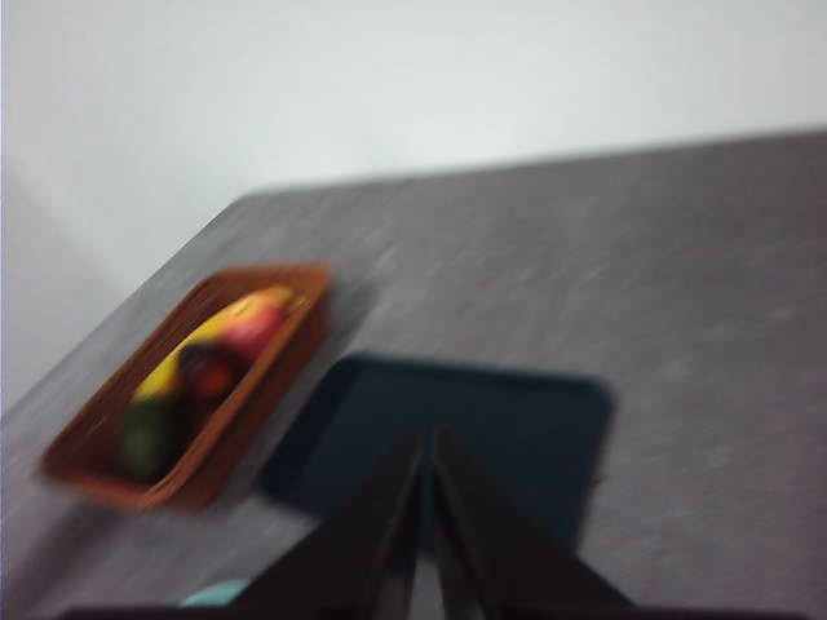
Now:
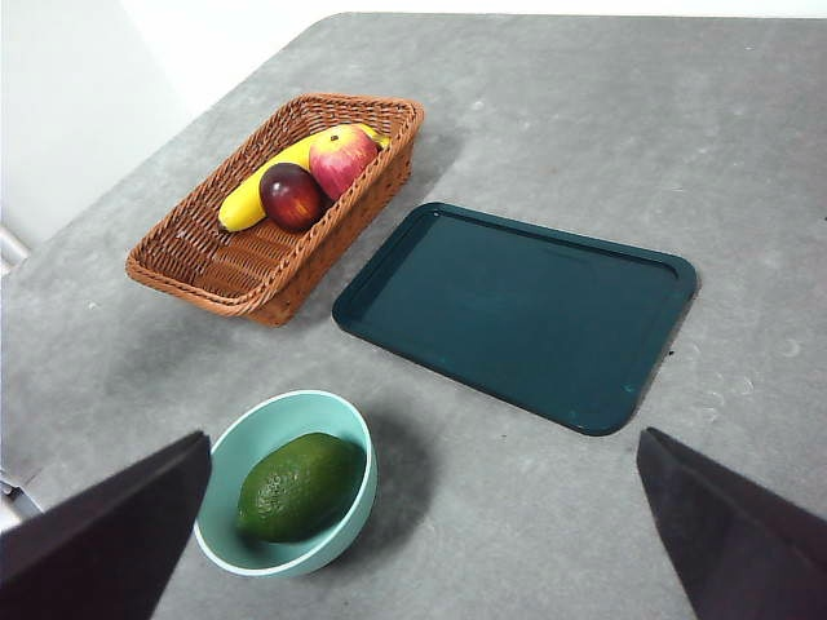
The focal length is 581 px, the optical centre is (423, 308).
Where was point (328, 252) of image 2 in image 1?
[248, 422]
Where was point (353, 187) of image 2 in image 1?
[264, 355]
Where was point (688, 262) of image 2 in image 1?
[601, 381]
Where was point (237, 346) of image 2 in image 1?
[159, 539]
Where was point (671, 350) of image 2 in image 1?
[603, 476]
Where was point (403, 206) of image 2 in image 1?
[323, 363]
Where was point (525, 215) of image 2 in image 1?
[442, 354]
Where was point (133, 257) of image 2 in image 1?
[45, 459]
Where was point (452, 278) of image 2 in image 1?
[378, 429]
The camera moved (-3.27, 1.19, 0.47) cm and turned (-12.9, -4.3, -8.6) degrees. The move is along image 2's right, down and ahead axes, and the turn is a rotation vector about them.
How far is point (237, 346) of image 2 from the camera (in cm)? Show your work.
Same point in image 1: (159, 539)
Lens distortion: small
Without the rotation = (159, 539) rotated by (12.9, 4.3, 8.6) degrees = (203, 359)
Shift in x = 203 - 237 = -34 px
Pixels from centre = 203 - 423 = -220 px
Depth = (focal length · move right - pixels from centre · move ahead) / shift = (581 · (-3.27) - (-220) · 0.47) / (-34) = (-1899.87 - (-103.4)) / (-34) = -1796.47 / (-34) = 52.8 cm
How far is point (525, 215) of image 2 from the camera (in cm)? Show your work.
Same point in image 1: (442, 354)
Lens distortion: small
Without the rotation = (442, 354) rotated by (12.9, 4.3, 8.6) degrees = (489, 229)
Shift in x = 489 - 525 = -36 px
Pixels from centre = 489 - 423 = 66 px
Depth = (focal length · move right - pixels from centre · move ahead) / shift = (581 · (-3.27) - 66 · 0.47) / (-36) = (-1899.87 - 31.02) / (-36) = -1930.89 / (-36) = 53.6 cm
